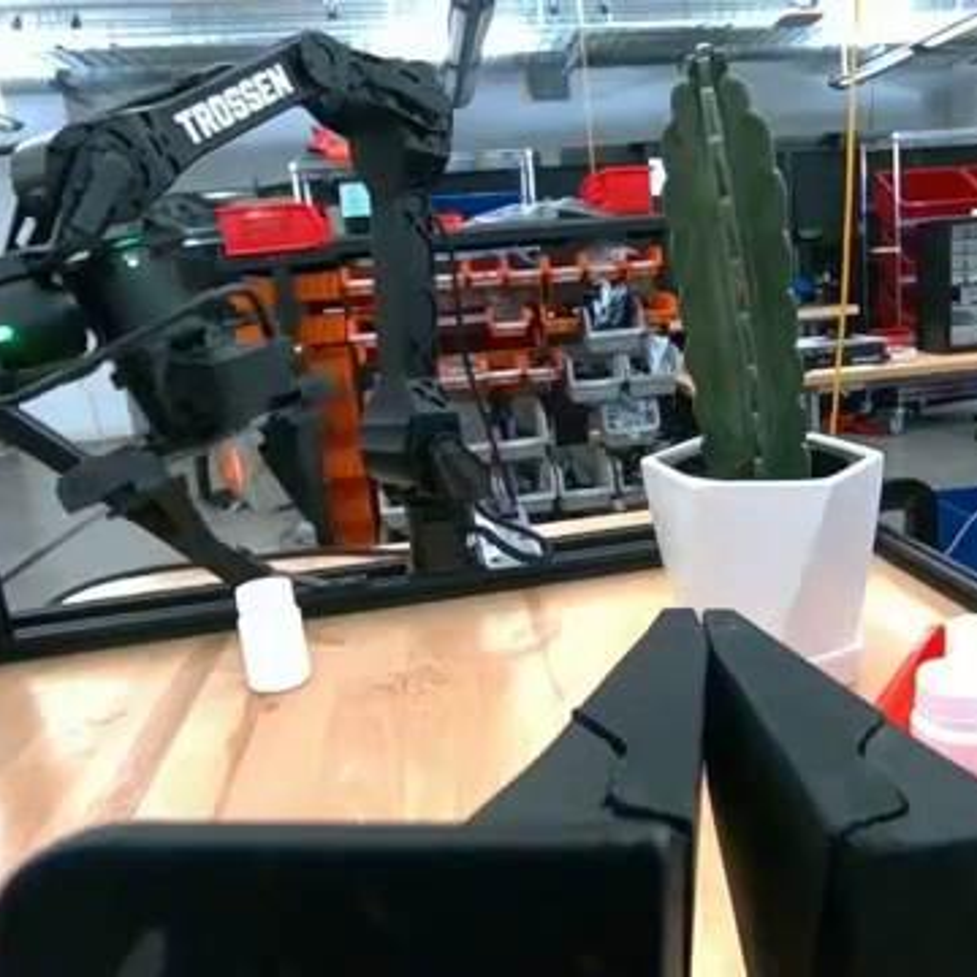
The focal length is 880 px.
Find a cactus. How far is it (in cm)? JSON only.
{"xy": [723, 177], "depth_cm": 46.6}
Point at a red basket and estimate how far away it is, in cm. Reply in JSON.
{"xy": [264, 226], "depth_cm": 251.5}
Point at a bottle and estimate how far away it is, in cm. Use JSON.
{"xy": [959, 696], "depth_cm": 36.1}
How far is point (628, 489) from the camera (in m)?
2.422
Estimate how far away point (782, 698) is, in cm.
7.9
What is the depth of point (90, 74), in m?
4.643
